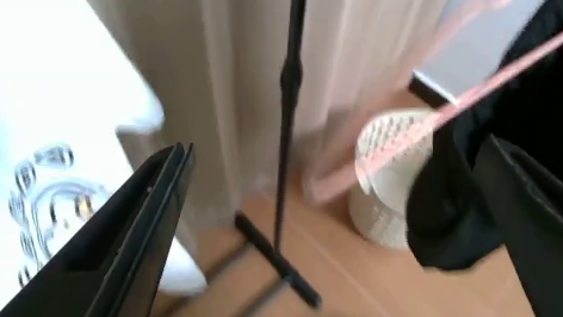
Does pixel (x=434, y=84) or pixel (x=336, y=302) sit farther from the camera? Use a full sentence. Looking at pixel (x=434, y=84) and pixel (x=336, y=302), the one further back is pixel (x=434, y=84).
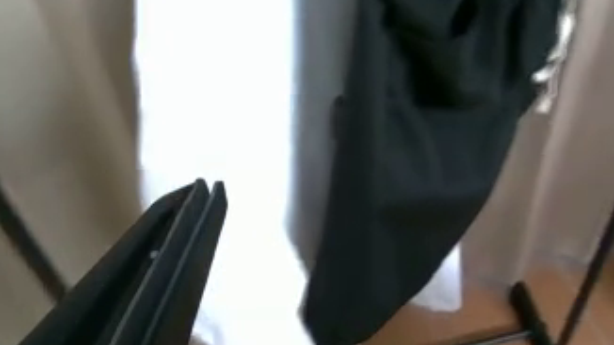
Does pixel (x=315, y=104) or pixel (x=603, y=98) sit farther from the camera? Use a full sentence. Looking at pixel (x=315, y=104) and pixel (x=603, y=98), the one further back is pixel (x=603, y=98).
